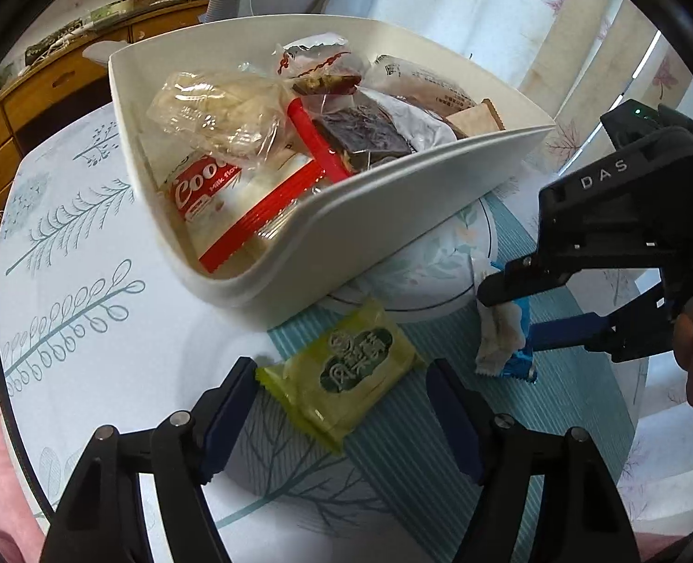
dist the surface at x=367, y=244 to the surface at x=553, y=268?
0.083 metres
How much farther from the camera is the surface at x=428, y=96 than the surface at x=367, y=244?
0.069 metres
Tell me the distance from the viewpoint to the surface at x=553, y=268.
0.101 metres
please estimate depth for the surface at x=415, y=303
0.154 metres
